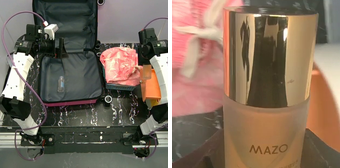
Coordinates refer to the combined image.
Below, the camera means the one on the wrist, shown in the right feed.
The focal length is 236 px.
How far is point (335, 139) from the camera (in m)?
0.211
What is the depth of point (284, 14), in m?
0.093
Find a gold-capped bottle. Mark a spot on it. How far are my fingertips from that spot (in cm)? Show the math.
Where the fingertips would meet: pixel (264, 133), depth: about 14.9 cm
Gold-capped bottle: pixel (268, 133), depth: about 10.9 cm
Ahead = object depth - fingertip depth = 10.9 - 14.9 = -4.0 cm
Right of the fingertips: about 0.2 cm
Down from the fingertips: about -0.5 cm
Straight-line distance = sqrt(ahead^2 + right^2 + down^2) = sqrt((-4.0)^2 + 0.2^2 + (-0.5)^2) = 4.0 cm
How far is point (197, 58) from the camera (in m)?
0.235
